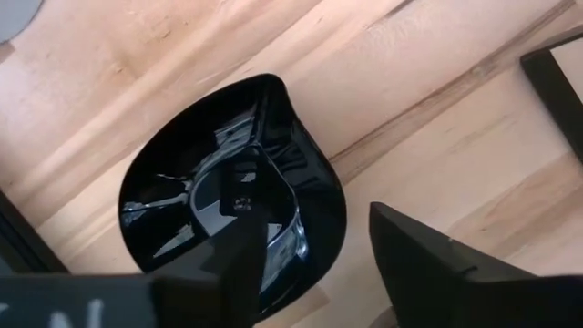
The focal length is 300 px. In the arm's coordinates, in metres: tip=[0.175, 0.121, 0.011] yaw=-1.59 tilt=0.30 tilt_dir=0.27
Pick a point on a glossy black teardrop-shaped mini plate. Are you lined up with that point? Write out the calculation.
Glossy black teardrop-shaped mini plate: pixel (231, 160)
Spot straight below the gripper: (321, 214)
Gap right in the image ≈ -0.037 m
Gap up in the image ≈ 0.020 m
Image right, in the arm's axes = (cos(yaw), sin(yaw)) = (cos(-1.59), sin(-1.59)) = (-0.019, -1.000)
Image up, in the arm's axes = (-sin(yaw), cos(yaw)) = (1.000, -0.019)
Move = gap right × image right + gap up × image up = -0.037 × (-0.019, -1.000) + 0.020 × (1.000, -0.019) = (0.021, 0.037) m
New position = tip + move = (0.175, 0.121) + (0.021, 0.037) = (0.196, 0.158) m
Length of the move = √(0.021² + 0.037²) = 0.043 m
Lined up (within 0.02 m)? 0.043 ≥ 0.02, so no
